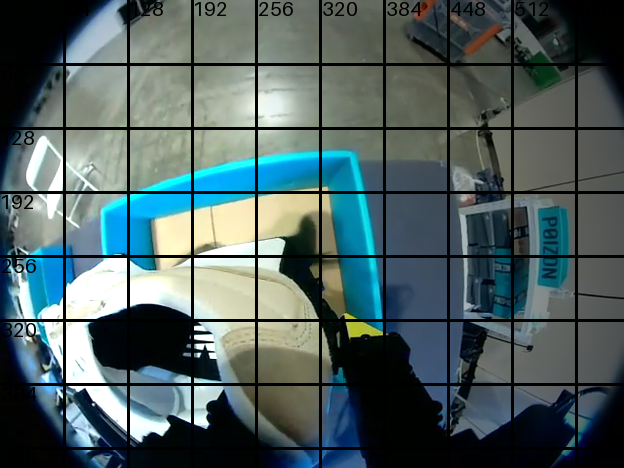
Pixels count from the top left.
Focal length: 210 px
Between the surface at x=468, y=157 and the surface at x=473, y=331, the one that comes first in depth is the surface at x=473, y=331.
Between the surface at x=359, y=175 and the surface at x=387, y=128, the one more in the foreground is the surface at x=359, y=175.
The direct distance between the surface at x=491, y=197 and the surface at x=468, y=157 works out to 62.1 centimetres.
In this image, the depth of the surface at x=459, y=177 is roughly 111.4 centimetres.
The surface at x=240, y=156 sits 108.1 centimetres from the camera.
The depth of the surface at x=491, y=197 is 104.8 centimetres.
